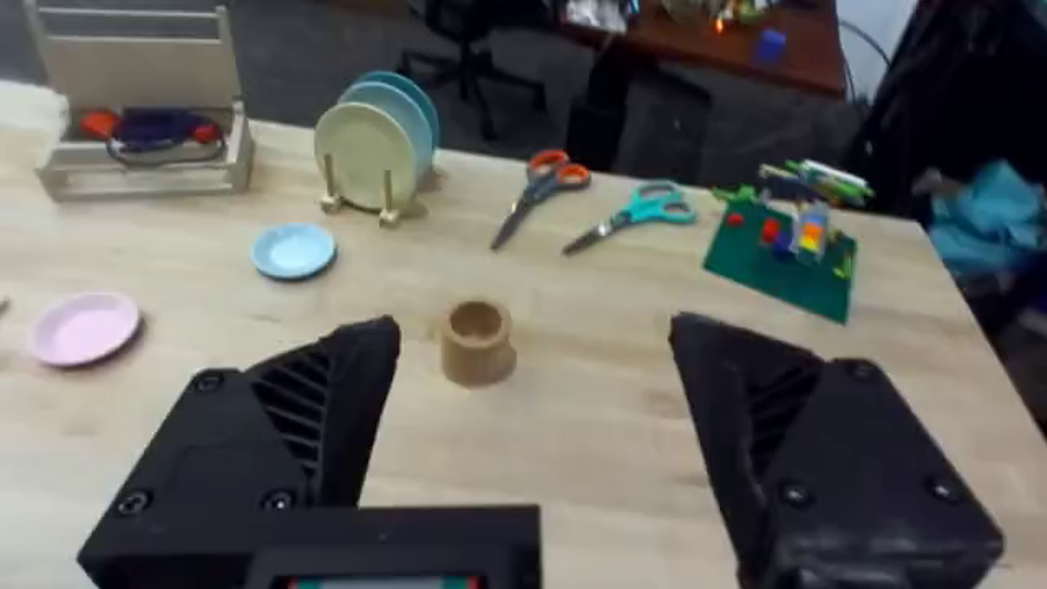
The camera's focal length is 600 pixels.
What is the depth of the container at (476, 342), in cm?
51.5
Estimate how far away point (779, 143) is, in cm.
242.1
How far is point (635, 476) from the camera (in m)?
0.486
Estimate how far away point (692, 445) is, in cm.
51.1
